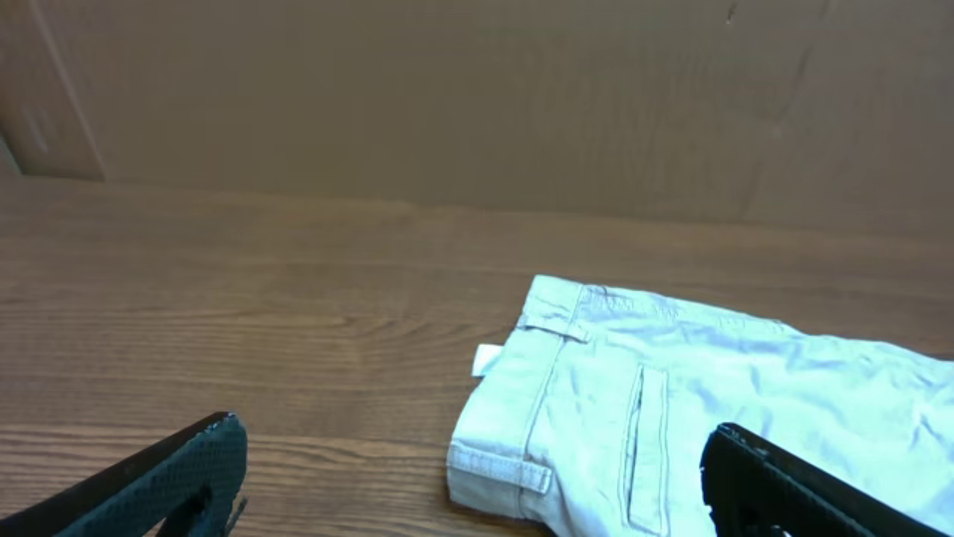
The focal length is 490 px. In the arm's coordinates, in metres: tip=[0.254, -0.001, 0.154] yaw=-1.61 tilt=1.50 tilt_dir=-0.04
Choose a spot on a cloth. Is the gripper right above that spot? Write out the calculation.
Cloth: pixel (628, 367)
Spot straight below the gripper: below the picture
Error right in the picture ≈ 0.111 m
Error up in the picture ≈ 0.180 m
Picture right, in the arm's axes = (cos(yaw), sin(yaw)) = (cos(-1.61), sin(-1.61)) = (-0.039, -0.999)
Picture up, in the arm's axes = (-sin(yaw), cos(yaw)) = (0.999, -0.039)
Move = error right × picture right + error up × picture up = 0.111 × (-0.039, -0.999) + 0.180 × (0.999, -0.039) = (0.175, -0.118) m
Target = tip + move = (0.254, -0.001) + (0.175, -0.118) = (0.429, -0.119) m
Length of the move = √(0.175² + (-0.118)²) = 0.211 m
Lined up (within 0.02 m)? 0.211 ≥ 0.02, so no
